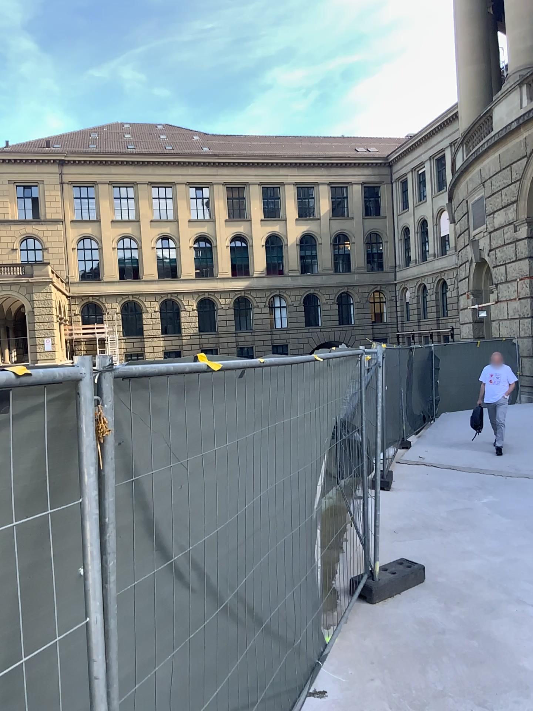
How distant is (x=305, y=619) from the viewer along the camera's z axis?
359 cm

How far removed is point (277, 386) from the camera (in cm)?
295

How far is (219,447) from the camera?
2.45 metres

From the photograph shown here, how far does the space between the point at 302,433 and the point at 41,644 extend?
231 centimetres

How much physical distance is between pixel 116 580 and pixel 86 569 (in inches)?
20.9

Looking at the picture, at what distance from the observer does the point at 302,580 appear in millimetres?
3701

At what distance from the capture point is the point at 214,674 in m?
2.58

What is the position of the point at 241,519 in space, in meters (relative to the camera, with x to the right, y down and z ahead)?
(-0.12, 0.88, 3.04)

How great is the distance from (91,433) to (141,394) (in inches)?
12.8

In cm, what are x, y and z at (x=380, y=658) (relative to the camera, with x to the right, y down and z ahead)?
(72, 195, 371)

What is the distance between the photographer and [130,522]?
6.58 feet

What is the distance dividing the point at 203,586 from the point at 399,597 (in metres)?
2.71

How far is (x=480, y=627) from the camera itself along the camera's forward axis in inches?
159

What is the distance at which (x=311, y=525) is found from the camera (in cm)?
405

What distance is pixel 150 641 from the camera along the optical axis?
1.73 metres

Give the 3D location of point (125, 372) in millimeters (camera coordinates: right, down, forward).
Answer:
(-398, 69, 1674)

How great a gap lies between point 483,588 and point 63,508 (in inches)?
157
